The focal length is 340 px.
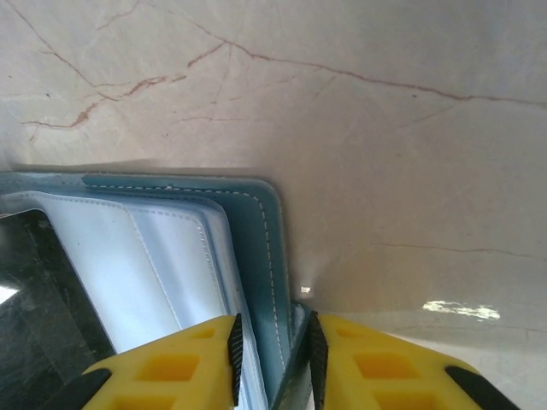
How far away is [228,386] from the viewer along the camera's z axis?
7.3 cm

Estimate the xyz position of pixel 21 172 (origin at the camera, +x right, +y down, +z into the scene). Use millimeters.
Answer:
(-79, -11, 106)

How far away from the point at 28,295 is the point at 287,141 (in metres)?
0.10

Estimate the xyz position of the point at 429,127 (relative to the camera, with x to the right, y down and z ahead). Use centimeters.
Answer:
(3.0, -1.5, 6.2)

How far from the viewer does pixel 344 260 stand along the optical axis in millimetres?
84

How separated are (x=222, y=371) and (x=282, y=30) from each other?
0.216 ft

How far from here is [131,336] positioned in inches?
4.85

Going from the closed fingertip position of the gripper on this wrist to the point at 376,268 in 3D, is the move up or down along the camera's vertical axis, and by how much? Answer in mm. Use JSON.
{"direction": "up", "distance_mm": 20}

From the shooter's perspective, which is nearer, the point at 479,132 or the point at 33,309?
the point at 479,132

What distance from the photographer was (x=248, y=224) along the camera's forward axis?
0.08 meters

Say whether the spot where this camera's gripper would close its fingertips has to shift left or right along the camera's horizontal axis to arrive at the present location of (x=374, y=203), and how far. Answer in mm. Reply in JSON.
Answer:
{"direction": "right", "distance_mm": 22}

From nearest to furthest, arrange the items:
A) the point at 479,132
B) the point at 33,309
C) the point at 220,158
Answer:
the point at 479,132 → the point at 220,158 → the point at 33,309

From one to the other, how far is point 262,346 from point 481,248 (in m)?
0.07

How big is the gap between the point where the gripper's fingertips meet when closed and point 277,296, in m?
0.01

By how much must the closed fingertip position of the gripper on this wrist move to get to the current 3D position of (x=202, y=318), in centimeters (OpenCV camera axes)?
(-2.1, -0.2, 0.8)

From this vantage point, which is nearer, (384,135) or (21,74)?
(384,135)

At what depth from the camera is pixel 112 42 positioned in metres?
0.07

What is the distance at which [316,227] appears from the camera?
0.08 metres

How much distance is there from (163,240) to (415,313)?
0.07 metres

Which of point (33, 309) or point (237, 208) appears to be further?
point (33, 309)

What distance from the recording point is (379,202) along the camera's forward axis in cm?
7.3

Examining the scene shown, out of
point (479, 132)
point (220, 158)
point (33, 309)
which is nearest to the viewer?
point (479, 132)

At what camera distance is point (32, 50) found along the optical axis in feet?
0.26

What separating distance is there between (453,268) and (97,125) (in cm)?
9.4

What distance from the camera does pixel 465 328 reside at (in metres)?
0.08

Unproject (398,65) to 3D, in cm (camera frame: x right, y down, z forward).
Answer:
(2.3, -2.5, 5.8)

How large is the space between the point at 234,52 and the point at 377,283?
0.06 meters
